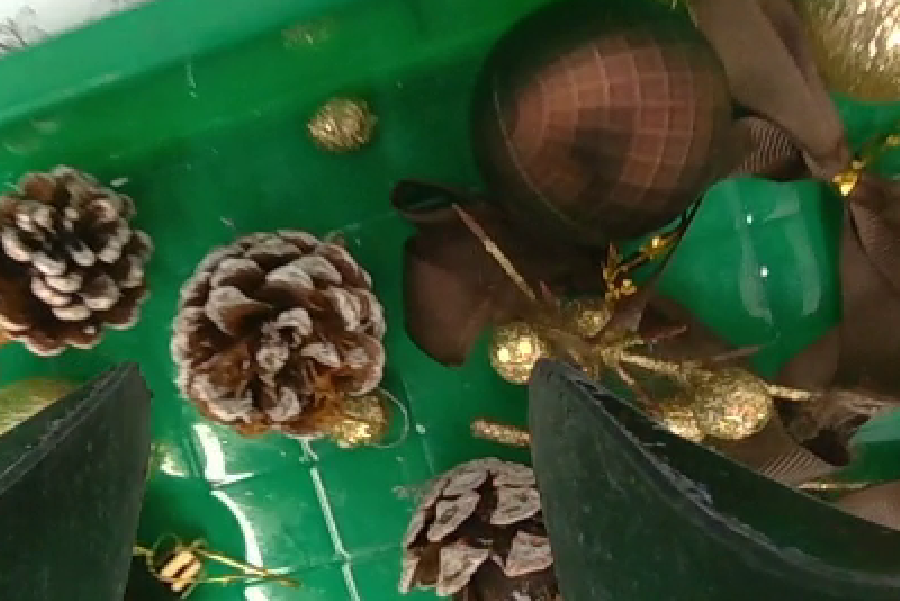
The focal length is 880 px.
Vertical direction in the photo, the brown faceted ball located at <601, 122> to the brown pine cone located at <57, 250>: down.
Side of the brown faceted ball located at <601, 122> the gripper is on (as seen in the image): left
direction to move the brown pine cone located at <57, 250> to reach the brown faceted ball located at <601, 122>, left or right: right
